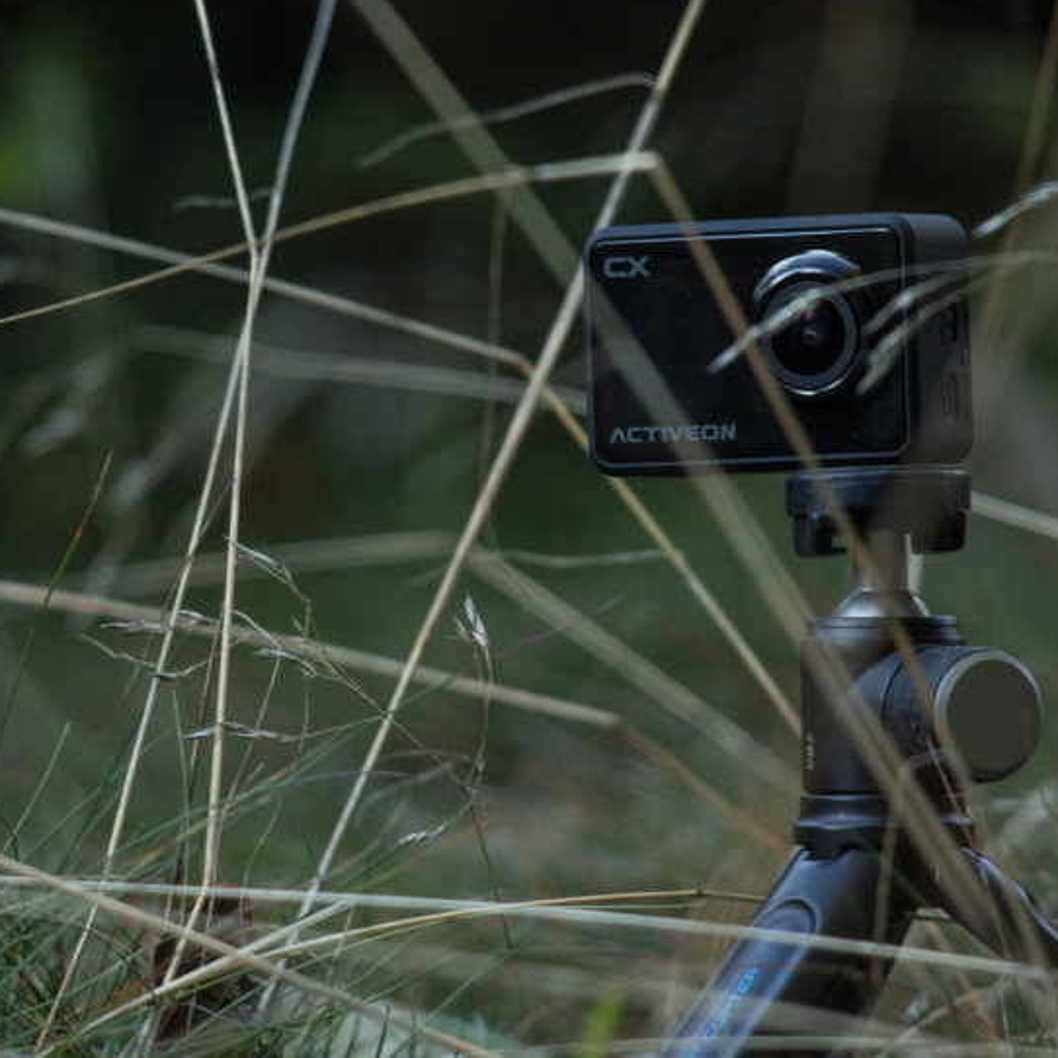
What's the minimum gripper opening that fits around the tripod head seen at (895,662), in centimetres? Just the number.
3.5
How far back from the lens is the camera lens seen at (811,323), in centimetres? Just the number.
45.0
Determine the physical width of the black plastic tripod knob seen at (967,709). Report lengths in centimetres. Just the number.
1.9
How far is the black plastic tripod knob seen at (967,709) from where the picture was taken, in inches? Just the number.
16.8
